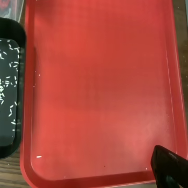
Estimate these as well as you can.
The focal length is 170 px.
tcp to the red serving tray at x=102, y=78 along the approach axis, how far
Roughly is fine. Spell it out.
Answer:
twenty-one centimetres
The gripper must shift which way to line up with the red serving tray at x=102, y=78, left or right?
Answer:
right
